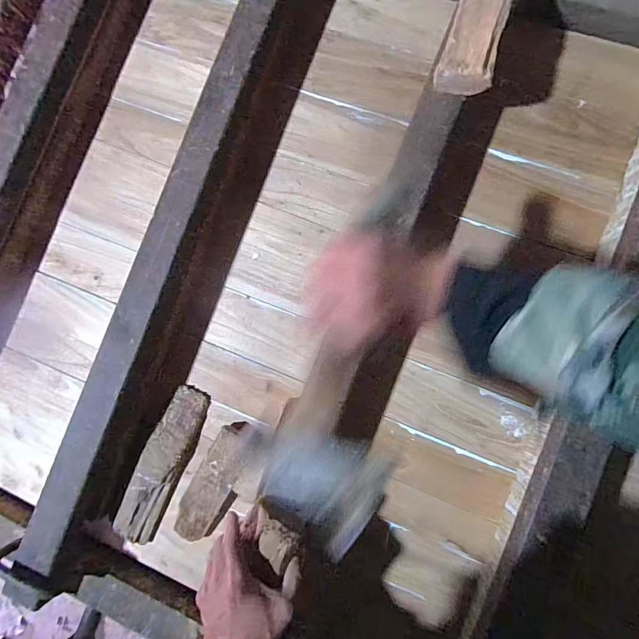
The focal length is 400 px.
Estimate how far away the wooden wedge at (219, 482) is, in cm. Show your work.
Endpoints: (252, 424), (182, 538)
Real span ≈ 20.3 cm
Span in pixels = sqrt((252 - 182)^2 + (538 - 424)^2) = 134 px
Distance from the camera = focal length * real span / span in pixels = 400 * 20.3 / 134 = 60.6 cm
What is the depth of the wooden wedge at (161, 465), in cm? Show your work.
Endpoints: (197, 389), (126, 541)
Real span ≈ 25.7 cm
Span in pixels = sqrt((197 - 126)^2 + (541 - 389)^2) = 168 px
Distance from the camera = focal length * real span / span in pixels = 400 * 25.7 / 168 = 61.2 cm
